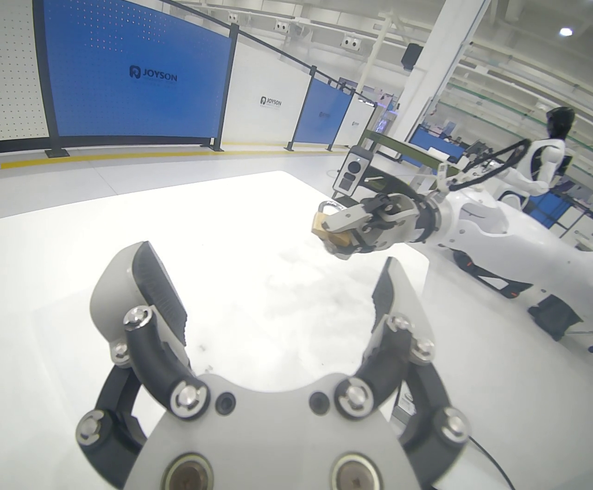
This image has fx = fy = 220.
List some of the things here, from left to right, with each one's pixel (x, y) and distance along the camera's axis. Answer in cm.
blue partition panel: [121, 67], 146.0 cm
white partition panel: [267, 94], 257.9 cm
blue partition panel: [325, 106], 351.6 cm
gray rectangular device: [358, 159], 30.4 cm
white partition panel: [358, 113], 422.3 cm
black speaker: [413, 51], 379.2 cm

